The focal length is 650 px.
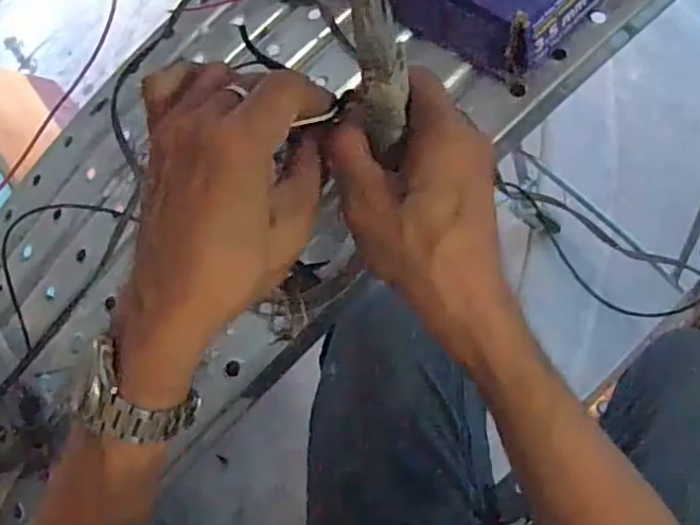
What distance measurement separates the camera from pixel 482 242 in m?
0.305

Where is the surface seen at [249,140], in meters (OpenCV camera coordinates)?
(-0.044, -0.054, 0.281)

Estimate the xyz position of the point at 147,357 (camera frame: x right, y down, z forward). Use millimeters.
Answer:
(-94, 42, 289)

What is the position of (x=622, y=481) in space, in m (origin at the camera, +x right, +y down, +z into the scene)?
(0.142, 0.108, 0.301)

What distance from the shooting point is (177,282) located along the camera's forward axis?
28.5 centimetres

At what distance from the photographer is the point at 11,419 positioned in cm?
50.4

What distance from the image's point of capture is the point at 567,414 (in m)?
0.303

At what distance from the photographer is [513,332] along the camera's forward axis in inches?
11.96

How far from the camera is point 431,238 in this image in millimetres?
300

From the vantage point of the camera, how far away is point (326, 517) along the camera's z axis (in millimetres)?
559

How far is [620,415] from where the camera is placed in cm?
58.0

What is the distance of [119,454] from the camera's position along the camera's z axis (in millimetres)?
294
